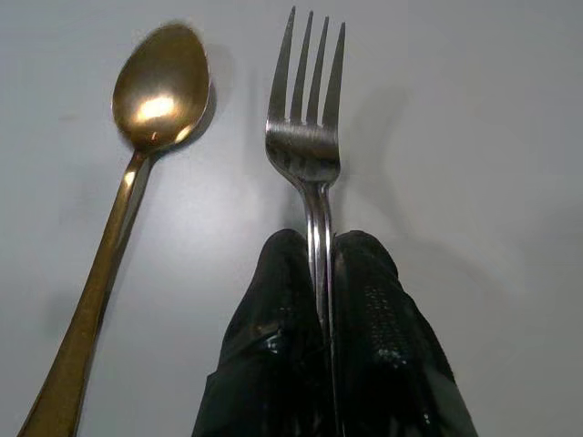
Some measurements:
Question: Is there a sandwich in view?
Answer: no

Question: Any idea how far the point at (295, 105) is from the silver fork near (309, 150) (cm)? Just the number.
Answer: 2.1

Question: The point at (282, 159): less than 5.3 centimetres from camera?
Answer: no

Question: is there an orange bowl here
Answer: no

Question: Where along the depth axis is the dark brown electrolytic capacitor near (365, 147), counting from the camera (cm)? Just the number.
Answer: not in the image

Question: What's the spatial distance between the point at (324, 176) and the point at (319, 419) (cm)? Just the number.
Answer: 6.5

